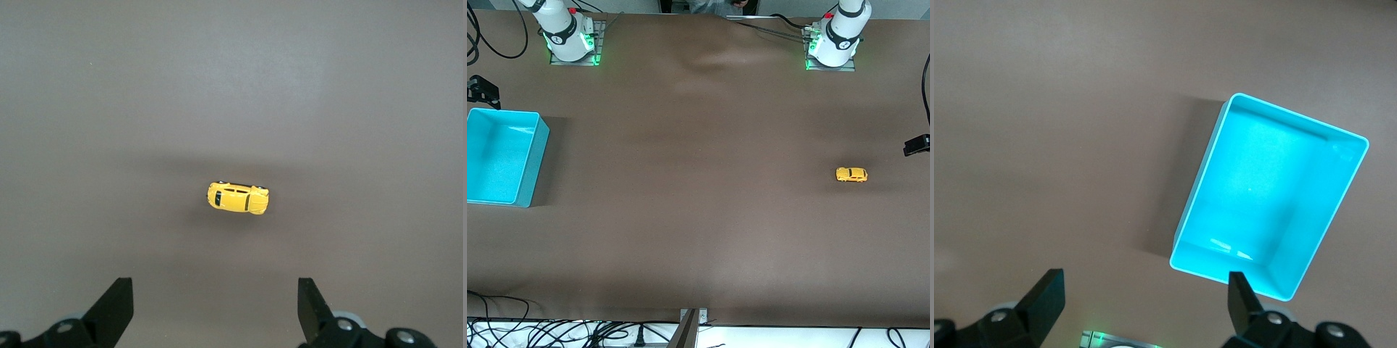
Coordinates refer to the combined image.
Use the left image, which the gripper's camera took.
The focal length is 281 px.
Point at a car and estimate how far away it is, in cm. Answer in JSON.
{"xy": [238, 198], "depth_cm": 46.5}
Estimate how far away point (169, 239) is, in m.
0.52
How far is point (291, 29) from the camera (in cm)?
44.1
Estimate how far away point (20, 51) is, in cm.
45.9
